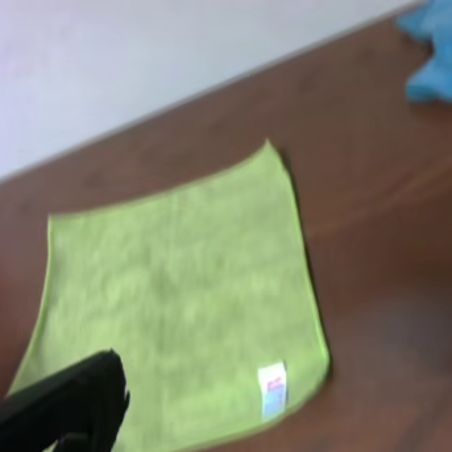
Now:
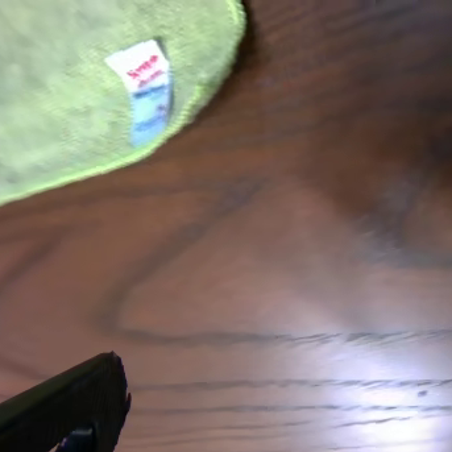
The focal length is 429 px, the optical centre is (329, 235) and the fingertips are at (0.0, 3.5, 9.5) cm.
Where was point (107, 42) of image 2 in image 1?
[254, 365]
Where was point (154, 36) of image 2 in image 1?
[282, 360]
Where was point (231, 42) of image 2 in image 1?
[321, 368]
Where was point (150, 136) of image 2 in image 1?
[273, 413]
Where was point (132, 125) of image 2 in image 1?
[261, 408]
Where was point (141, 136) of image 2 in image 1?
[267, 413]
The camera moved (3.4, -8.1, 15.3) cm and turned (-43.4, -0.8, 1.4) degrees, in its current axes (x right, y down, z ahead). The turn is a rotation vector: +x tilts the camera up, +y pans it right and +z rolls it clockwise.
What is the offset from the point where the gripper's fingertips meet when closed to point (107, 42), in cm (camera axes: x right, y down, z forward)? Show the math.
Same point in image 1: (254, 365)
Lens distortion: small
Corrected for the turn = (254, 365) rotated by (43.4, 0.8, -1.4) degrees = (255, 23)
Shift in x = 255 − 107 = 148 px
Pixels from centre = 255 − 329 = -74 px
Depth = (focal length × move right − pixels from centre × move ahead) ÷ shift = (429 × 3.4 − (-74) × 15.3) ÷ 148 = (1458.6 − (-1132.2)) ÷ 148 = 2590.8 ÷ 148 = 17.5 cm
Right of the camera = (x − centre x) × depth ÷ focal length = (107 − 329) × 17.5 ÷ 429 = -9.1 cm
Down from the camera = (y − centre y) × depth ÷ focal length = (42 − 235) × 17.5 ÷ 429 = -7.9 cm
From the fingertips = (right, down, depth) − fingertips = (-9.1, -7.9, 17.5) − (0.0, 3.5, 9.5) = (-9.1, -11.4, 8.0) cm
Between the fingers? no
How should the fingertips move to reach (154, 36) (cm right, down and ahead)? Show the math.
Same point in image 1: (282, 360)
Lens distortion: small
Corrected for the turn = (282, 360) rotated by (43.4, 0.8, -1.4) degrees = (284, 16)
Shift in x = 284 − 154 = 130 px
Pixels from centre = 284 − 329 = -45 px
Depth = (focal length × move right − pixels from centre × move ahead) ÷ shift = (429 × 3.4 − (-45) × 15.3) ÷ 130 = (1458.6 − (-688.5)) ÷ 130 = 2147.1 ÷ 130 = 16.5 cm
Right of the camera = (x − centre x) × depth ÷ focal length = (154 − 329) × 16.5 ÷ 429 = -6.7 cm
Down from the camera = (y − centre y) × depth ÷ focal length = (36 − 235) × 16.5 ÷ 429 = -7.7 cm
From the fingertips = (right, down, depth) − fingertips = (-6.7, -7.7, 16.5) − (0.0, 3.5, 9.5) = (-6.7, -11.2, 7.0) cm
Between the fingers? no
